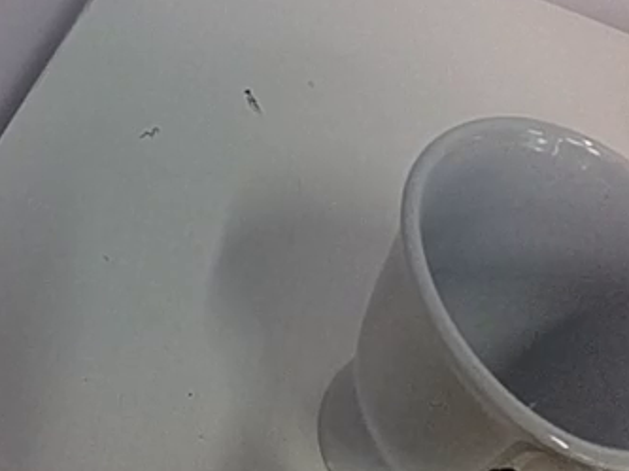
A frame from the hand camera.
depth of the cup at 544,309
17.9 cm
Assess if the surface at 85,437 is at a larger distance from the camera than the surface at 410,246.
Yes
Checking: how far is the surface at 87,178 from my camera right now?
22.8 cm
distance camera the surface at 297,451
18.7 cm
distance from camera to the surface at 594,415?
15.3 cm
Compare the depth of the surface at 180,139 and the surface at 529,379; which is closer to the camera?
The surface at 529,379
